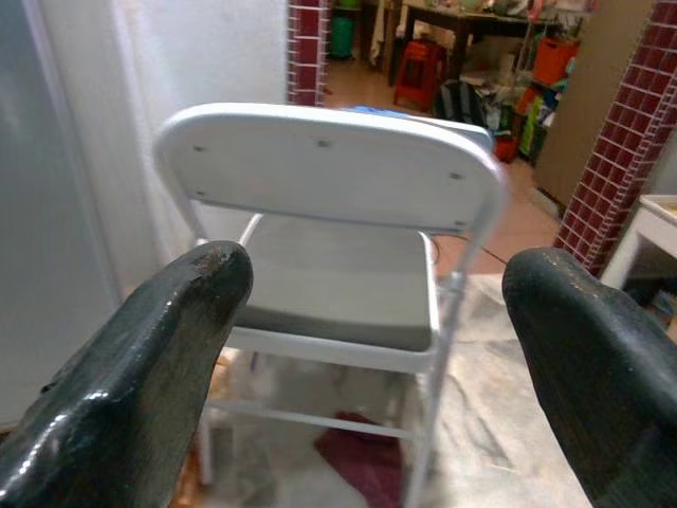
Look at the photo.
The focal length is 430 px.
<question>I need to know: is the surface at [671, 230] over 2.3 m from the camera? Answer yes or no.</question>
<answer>no</answer>
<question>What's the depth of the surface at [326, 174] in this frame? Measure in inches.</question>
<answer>I'd estimate 19.3 in.</answer>
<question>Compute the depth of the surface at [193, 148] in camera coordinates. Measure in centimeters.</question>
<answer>Roughly 47.4 cm from the viewpoint.</answer>
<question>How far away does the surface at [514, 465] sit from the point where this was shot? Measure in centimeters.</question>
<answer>87.8 cm or so.</answer>
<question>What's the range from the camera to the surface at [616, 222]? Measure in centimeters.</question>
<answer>Maybe 117.3 cm.</answer>
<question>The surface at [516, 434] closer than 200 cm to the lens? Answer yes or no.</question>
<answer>yes</answer>
